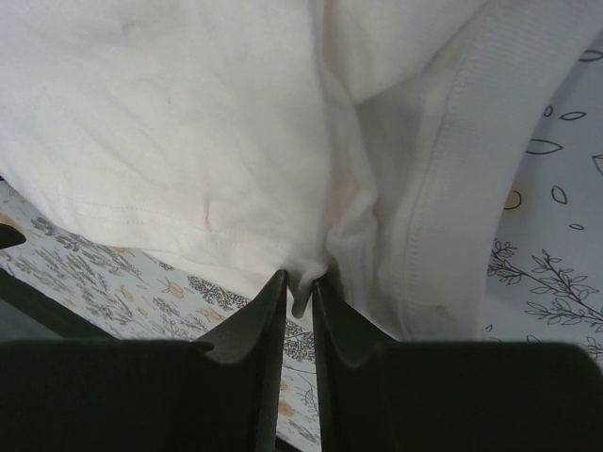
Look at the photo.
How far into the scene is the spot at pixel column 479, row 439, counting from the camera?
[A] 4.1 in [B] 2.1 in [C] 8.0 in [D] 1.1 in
D
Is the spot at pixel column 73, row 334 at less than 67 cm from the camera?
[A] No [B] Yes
B
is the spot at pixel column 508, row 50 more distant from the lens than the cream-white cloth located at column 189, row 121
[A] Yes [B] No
B
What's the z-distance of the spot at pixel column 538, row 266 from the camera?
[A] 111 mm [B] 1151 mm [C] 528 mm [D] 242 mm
A
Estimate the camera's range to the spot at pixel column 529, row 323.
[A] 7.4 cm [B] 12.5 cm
B
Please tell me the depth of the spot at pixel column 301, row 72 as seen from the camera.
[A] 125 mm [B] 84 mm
B
